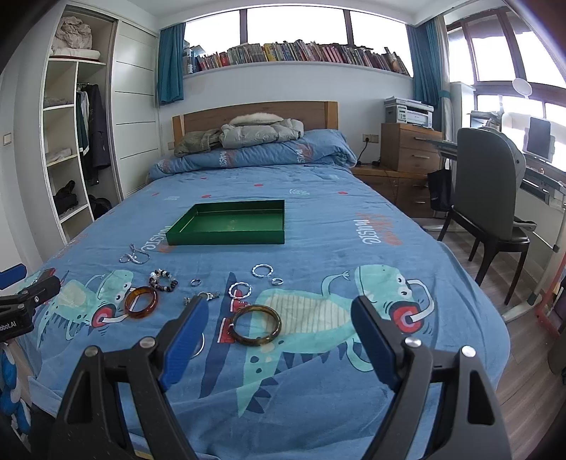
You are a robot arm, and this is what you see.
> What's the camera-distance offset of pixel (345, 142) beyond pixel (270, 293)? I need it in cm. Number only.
117.4
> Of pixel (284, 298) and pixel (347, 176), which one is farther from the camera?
pixel (347, 176)
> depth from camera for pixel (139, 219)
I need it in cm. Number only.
69.1
